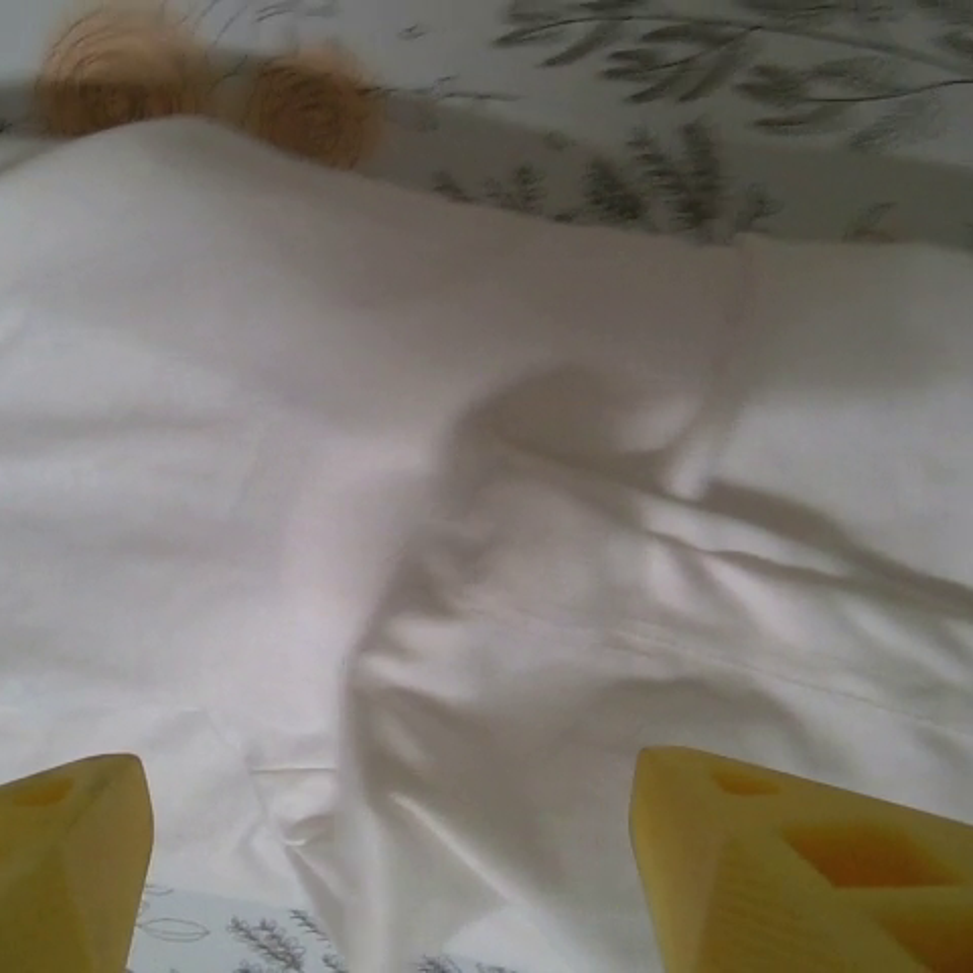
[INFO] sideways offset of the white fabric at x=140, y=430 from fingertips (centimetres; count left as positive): 5
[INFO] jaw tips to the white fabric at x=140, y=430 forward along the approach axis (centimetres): 8
